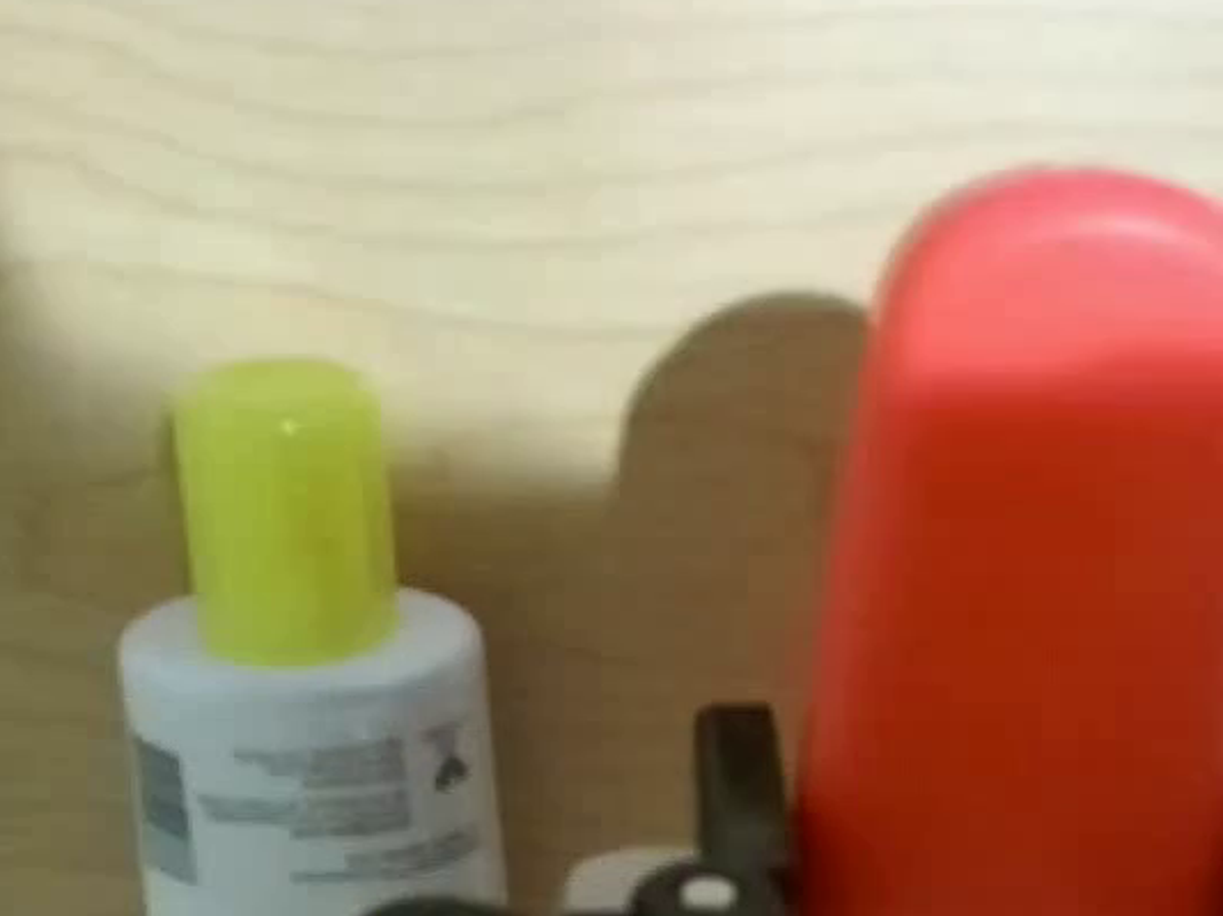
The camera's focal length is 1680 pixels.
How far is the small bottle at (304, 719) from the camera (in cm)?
18.3
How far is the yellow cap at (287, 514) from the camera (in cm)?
18.1
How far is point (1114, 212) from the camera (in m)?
0.137
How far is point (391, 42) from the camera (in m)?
0.184
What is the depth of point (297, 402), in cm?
17.8
